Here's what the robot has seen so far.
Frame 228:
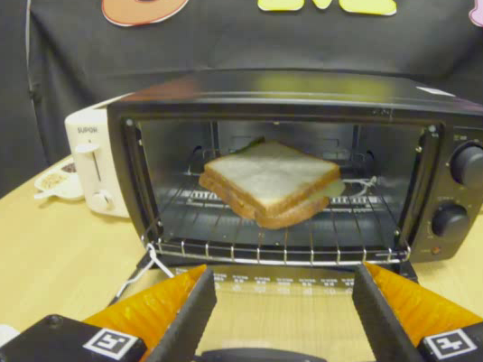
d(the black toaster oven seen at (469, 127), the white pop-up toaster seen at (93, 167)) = 0.414 m.
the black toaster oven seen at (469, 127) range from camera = 0.176 m.
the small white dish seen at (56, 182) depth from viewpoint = 0.489 m.
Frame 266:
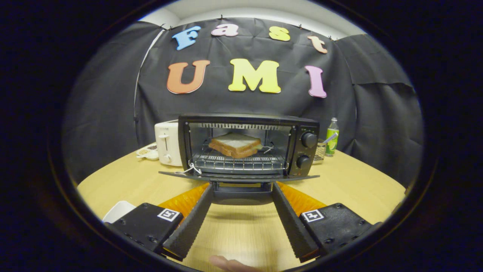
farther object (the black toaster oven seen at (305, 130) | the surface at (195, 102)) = The surface at (195, 102).
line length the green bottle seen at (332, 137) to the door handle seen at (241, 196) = 0.426 m.
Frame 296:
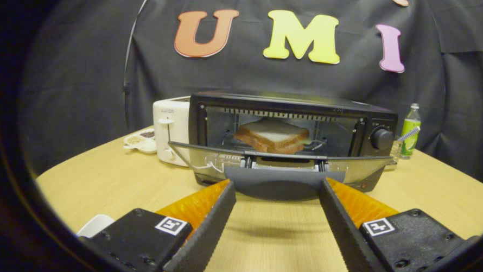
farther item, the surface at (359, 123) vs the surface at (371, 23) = The surface at (371, 23).
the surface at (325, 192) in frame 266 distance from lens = 0.249 m.
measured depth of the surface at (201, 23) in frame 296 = 0.699 m.
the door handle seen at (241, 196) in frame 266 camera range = 0.141 m.
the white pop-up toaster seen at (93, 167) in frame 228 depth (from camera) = 0.356 m.
